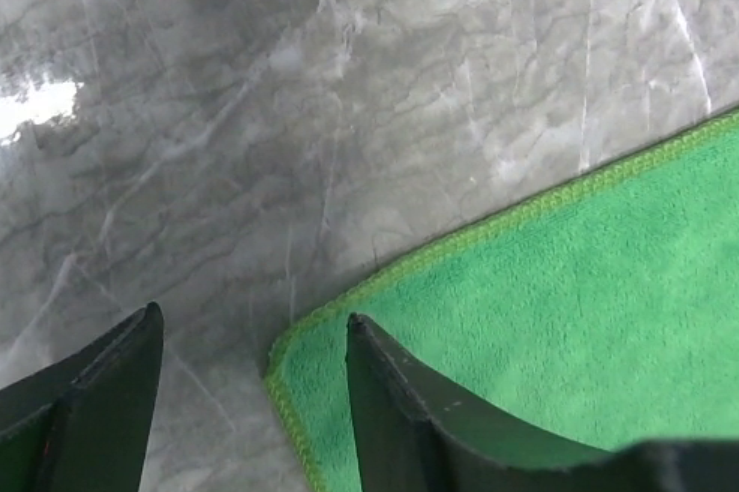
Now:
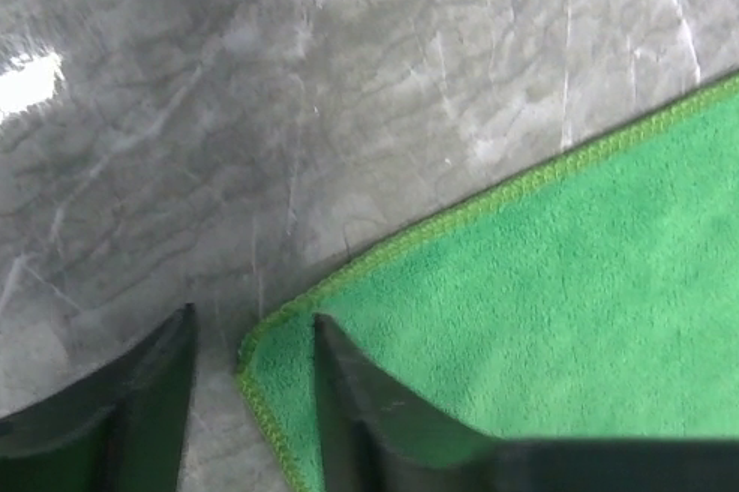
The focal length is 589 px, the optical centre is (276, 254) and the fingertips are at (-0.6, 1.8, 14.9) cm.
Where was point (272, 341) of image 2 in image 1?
[301, 345]
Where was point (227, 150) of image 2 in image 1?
[267, 161]
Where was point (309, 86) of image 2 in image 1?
[346, 104]
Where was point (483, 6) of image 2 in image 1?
[509, 36]
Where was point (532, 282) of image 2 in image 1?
[549, 298]
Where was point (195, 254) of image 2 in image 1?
[233, 258]
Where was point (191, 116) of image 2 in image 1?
[236, 128]
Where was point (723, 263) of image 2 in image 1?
[733, 287]
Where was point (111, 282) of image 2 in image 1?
[154, 282]
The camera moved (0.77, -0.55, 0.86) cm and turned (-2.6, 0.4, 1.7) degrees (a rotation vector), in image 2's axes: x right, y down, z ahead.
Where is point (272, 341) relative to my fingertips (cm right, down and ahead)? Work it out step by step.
In image 1: (301, 345)
Lens distortion: small
Without the rotation = (301, 345) rotated by (2.6, -0.4, -1.7) degrees = (299, 317)
Disparity in x = 299 − 272 = 27 px
Pixels from centre = 299 − 276 = 23 px
Depth = (focal length × move right − pixels from centre × move ahead) / disparity = (589 × 0.77 − 23 × 0.86) / 27 = (453.53 − 19.78) / 27 = 433.75 / 27 = 16.1 cm
Right of the camera = (x − centre x) × depth / focal length = (272 − 276) × 16.1 / 589 = -0.1 cm
Down from the camera = (y − centre y) × depth / focal length = (341 − 254) × 16.1 / 589 = 2.4 cm
From the fingertips = (right, down, depth) − fingertips = (-0.1, 2.4, 16.1) − (-0.6, 1.8, 14.9) = (0.5, 0.6, 1.2) cm
Between the fingers? maybe
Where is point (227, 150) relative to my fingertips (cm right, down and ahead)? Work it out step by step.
In image 1: (267, 161)
Lens distortion: small
Without the rotation = (267, 161) rotated by (2.6, -0.4, -1.7) degrees = (260, 134)
Disparity in x = 260 − 227 = 33 px
Pixels from centre = 260 − 276 = -16 px
Depth = (focal length × move right − pixels from centre × move ahead) / disparity = (589 × 0.77 − (-16) × 0.86) / 33 = (453.53 − (-13.76)) / 33 = 467.29 / 33 = 14.2 cm
Right of the camera = (x − centre x) × depth / focal length = (227 − 276) × 14.2 / 589 = -1.2 cm
Down from the camera = (y − centre y) × depth / focal length = (150 − 254) × 14.2 / 589 = -2.5 cm
From the fingertips = (right, down, depth) − fingertips = (-1.2, -2.5, 14.2) − (-0.6, 1.8, 14.9) = (-0.6, -4.3, -0.7) cm
Between the fingers? no
